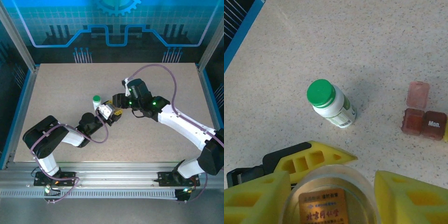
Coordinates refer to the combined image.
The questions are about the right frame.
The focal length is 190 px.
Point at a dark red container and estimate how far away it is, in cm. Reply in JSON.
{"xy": [413, 122], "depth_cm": 28.0}
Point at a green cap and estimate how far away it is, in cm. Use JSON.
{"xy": [329, 102], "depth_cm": 26.4}
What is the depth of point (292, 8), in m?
0.553
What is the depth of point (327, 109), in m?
0.274
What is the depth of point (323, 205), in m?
0.074
